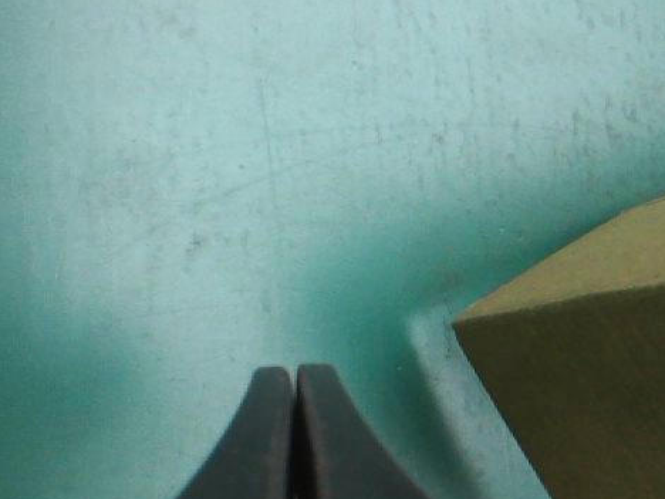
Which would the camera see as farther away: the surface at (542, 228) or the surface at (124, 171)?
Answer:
the surface at (542, 228)
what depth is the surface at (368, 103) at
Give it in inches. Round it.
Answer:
about 11 inches
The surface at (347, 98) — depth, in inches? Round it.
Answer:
about 11 inches
